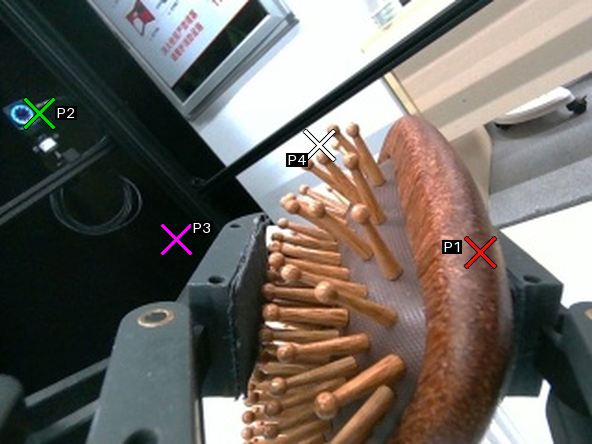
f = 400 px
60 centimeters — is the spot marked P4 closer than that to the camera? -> no
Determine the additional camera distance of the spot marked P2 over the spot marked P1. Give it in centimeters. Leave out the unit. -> 123
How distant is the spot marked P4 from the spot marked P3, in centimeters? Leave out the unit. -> 62
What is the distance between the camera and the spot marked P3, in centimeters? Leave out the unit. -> 150
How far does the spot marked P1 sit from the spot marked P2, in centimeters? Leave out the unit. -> 152
